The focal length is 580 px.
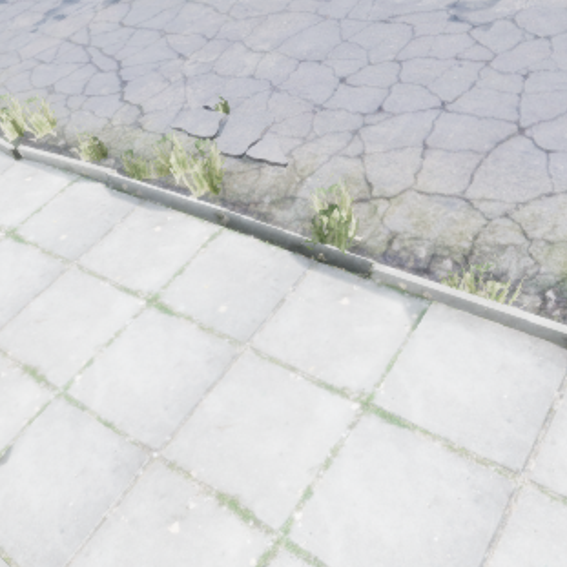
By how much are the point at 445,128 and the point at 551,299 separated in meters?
2.28

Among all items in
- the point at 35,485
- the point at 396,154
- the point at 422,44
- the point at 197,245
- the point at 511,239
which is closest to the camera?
the point at 35,485

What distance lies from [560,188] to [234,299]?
2.84 metres

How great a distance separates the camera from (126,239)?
17.6 feet

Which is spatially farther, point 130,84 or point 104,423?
point 130,84

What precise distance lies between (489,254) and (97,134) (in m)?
4.63

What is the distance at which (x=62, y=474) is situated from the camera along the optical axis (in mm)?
3746

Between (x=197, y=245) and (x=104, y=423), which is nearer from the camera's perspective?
(x=104, y=423)

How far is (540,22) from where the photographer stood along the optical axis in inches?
270

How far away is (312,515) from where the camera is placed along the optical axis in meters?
3.37

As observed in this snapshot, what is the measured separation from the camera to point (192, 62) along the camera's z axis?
763 centimetres

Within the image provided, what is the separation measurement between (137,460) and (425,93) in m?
4.69

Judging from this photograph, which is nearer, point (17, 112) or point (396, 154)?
point (396, 154)

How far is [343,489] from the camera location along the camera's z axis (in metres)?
3.44

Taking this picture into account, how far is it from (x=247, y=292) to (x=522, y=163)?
2690mm

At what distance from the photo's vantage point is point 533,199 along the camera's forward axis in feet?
16.0

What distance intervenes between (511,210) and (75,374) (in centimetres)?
369

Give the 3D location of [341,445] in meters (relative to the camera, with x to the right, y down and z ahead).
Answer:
(0.36, 1.02, 3.64)

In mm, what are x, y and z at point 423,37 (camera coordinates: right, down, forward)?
(1655, -2909, 7066)

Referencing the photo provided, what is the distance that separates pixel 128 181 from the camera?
18.8ft

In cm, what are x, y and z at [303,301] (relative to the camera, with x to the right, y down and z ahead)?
(15, 15, 451)

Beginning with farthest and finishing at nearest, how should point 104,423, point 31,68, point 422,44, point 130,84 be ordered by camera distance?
point 31,68
point 130,84
point 422,44
point 104,423

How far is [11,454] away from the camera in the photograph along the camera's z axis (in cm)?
391
